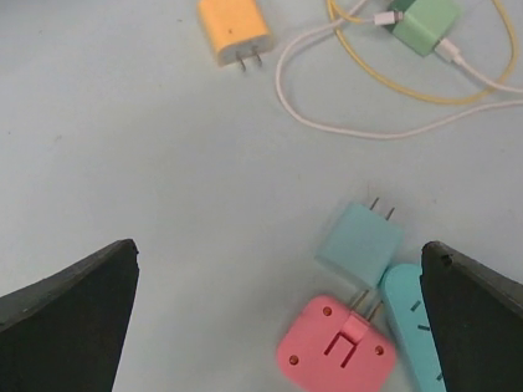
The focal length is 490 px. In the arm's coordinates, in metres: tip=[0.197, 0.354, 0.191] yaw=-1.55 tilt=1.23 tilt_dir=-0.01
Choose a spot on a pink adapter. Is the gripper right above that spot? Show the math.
Pink adapter: at (332, 352)
Spot straight below the gripper: (256, 312)
Offset right in the image ≈ 0.046 m
Offset up in the image ≈ -0.026 m
Image right, in the arm's axes = (cos(yaw), sin(yaw)) = (cos(-1.55), sin(-1.55)) = (0.021, -1.000)
Image up, in the arm's axes = (-sin(yaw), cos(yaw)) = (1.000, 0.021)
Move = offset right × image right + offset up × image up = 0.046 × (0.021, -1.000) + (-0.026) × (1.000, 0.021) = (-0.025, -0.047) m
Target = tip + move = (0.197, 0.354) + (-0.025, -0.047) = (0.172, 0.307) m
Length of the move = √((-0.025)² + (-0.047)²) = 0.053 m
Lined up (within 0.02 m)? 0.053 ≥ 0.02, so no
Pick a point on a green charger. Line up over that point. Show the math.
Green charger: at (429, 13)
Spot straight below the gripper: (256, 312)
Offset right in the image ≈ 0.124 m
Offset up in the image ≈ 0.214 m
Image right, in the arm's axes = (cos(yaw), sin(yaw)) = (cos(-1.55), sin(-1.55)) = (0.021, -1.000)
Image up, in the arm's axes = (-sin(yaw), cos(yaw)) = (1.000, 0.021)
Move = offset right × image right + offset up × image up = 0.124 × (0.021, -1.000) + 0.214 × (1.000, 0.021) = (0.217, -0.120) m
Target = tip + move = (0.197, 0.354) + (0.217, -0.120) = (0.414, 0.234) m
Length of the move = √(0.217² + (-0.120)²) = 0.248 m
Already lined up (within 0.02 m)? 0.248 ≥ 0.02, so no
